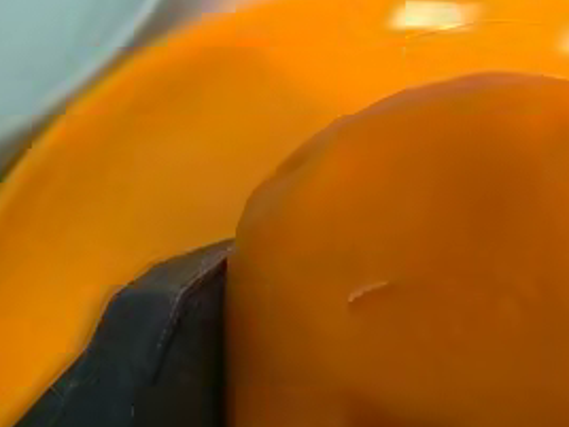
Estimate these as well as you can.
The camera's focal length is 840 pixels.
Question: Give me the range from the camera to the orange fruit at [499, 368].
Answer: about 0.071 m

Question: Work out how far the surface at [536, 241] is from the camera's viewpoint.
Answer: about 0.074 m

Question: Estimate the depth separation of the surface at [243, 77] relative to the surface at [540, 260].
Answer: about 0.114 m

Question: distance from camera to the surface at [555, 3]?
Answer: about 0.199 m

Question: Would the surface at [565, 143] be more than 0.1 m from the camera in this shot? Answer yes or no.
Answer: no

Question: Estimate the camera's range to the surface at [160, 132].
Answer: about 0.174 m

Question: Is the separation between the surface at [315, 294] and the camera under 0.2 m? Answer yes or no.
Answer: yes

